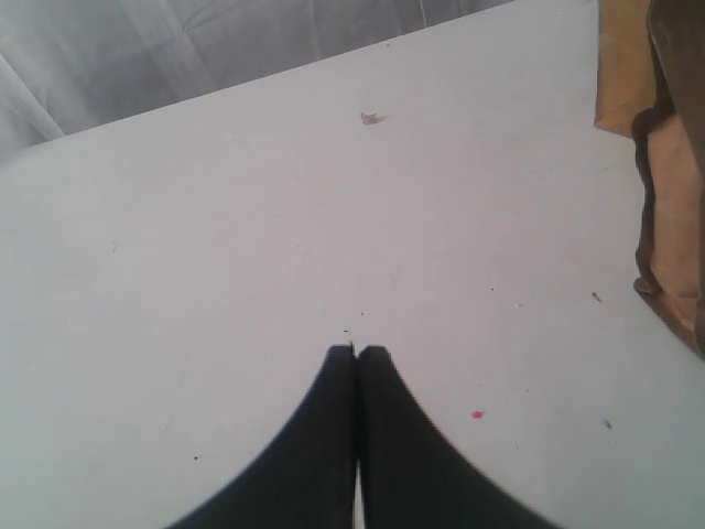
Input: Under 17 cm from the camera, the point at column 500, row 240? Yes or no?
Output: no
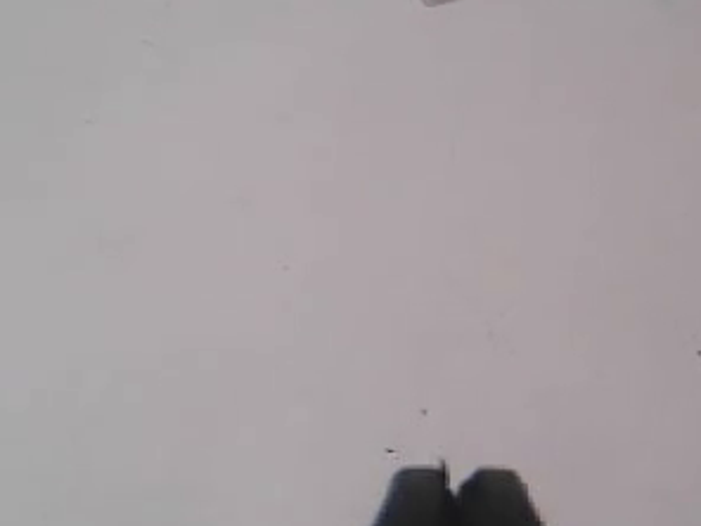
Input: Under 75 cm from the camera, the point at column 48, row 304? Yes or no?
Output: yes
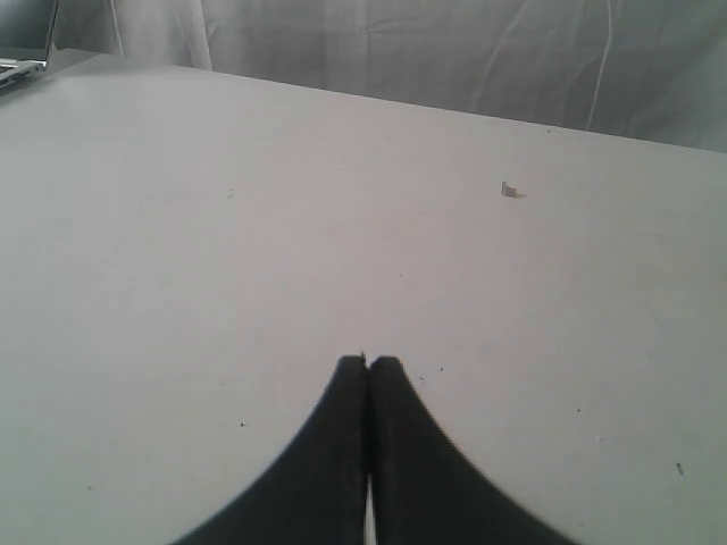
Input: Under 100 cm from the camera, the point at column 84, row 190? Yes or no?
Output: yes
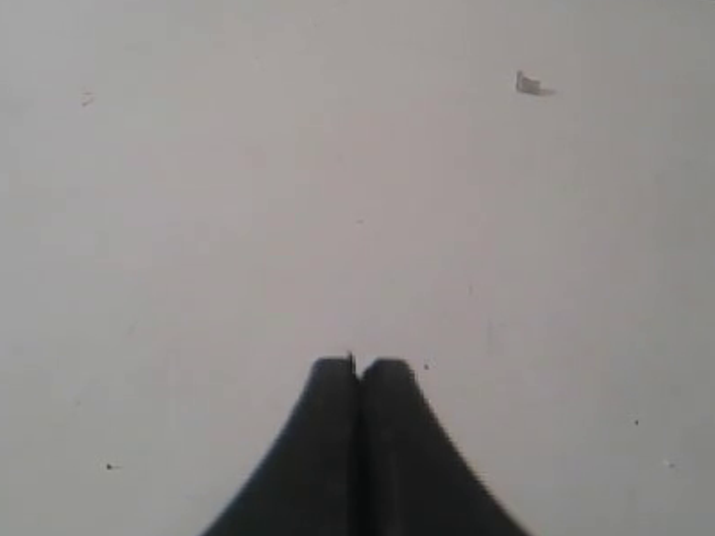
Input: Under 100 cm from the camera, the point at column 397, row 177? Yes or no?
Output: yes
